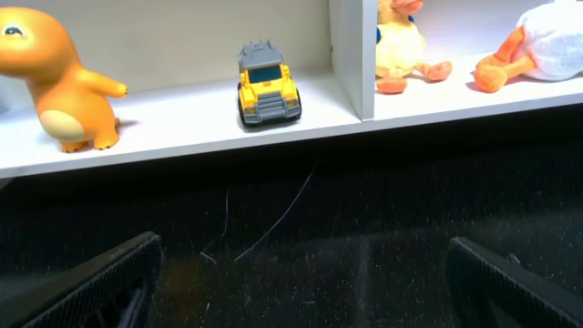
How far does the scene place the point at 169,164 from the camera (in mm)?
463

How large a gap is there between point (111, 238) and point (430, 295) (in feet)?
1.105

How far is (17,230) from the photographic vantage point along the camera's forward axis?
0.376 m

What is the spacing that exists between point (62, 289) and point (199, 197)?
1.092 ft

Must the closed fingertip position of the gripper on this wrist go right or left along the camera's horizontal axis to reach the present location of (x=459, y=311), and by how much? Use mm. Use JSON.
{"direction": "right", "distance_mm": 52}

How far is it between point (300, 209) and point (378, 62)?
7.86 inches

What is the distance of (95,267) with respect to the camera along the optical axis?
0.072 m

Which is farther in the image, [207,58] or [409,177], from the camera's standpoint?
[207,58]

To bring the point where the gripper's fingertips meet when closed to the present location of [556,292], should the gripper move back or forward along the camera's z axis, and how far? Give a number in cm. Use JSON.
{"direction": "back", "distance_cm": 3.7}

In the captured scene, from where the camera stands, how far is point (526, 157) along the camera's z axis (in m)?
0.378

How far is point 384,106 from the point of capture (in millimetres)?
318

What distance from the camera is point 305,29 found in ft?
1.387

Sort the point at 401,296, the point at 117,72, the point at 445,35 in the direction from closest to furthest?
the point at 401,296 < the point at 445,35 < the point at 117,72

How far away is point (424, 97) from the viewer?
1.069 ft

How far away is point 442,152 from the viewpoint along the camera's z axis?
0.409m

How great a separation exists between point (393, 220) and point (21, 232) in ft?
1.487

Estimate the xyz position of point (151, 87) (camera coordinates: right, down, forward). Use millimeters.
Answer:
(-211, -121, 464)

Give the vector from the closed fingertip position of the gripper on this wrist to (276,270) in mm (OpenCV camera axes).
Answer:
(-8, 63, 181)

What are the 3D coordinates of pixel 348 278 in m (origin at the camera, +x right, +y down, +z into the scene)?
(0.057, 0.101, 0.262)

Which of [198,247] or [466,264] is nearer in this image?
[466,264]

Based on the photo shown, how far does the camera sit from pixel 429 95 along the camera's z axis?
329mm

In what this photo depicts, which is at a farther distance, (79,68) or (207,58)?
(207,58)

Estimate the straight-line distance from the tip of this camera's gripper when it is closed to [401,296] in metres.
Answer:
0.190

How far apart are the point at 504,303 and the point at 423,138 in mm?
414

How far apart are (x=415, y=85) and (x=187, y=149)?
27.6cm

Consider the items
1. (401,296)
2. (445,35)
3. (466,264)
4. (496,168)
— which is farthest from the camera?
(445,35)

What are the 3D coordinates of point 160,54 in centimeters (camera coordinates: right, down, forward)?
(-18.4, -16.4, 43.5)
